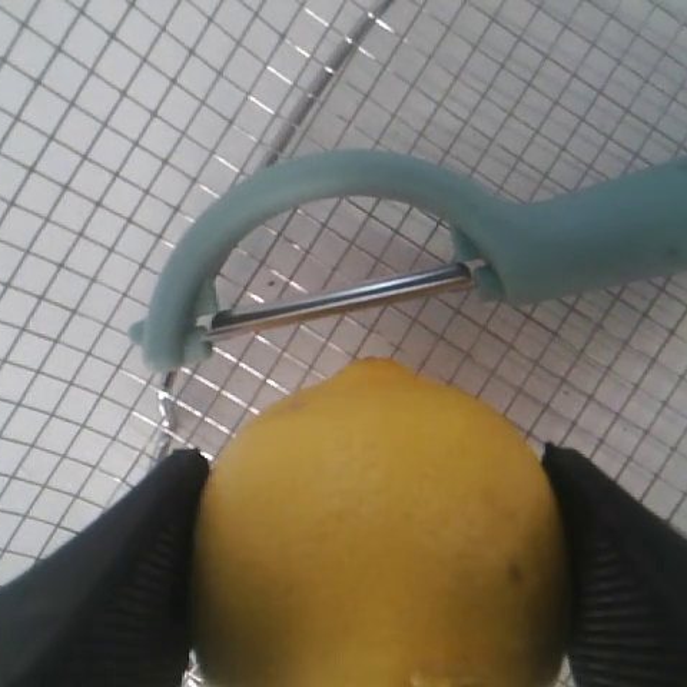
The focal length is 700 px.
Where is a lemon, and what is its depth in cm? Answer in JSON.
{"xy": [378, 530], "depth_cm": 9.0}
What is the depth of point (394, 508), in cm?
9.1
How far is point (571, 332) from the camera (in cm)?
13.9
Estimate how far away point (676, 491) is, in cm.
14.2
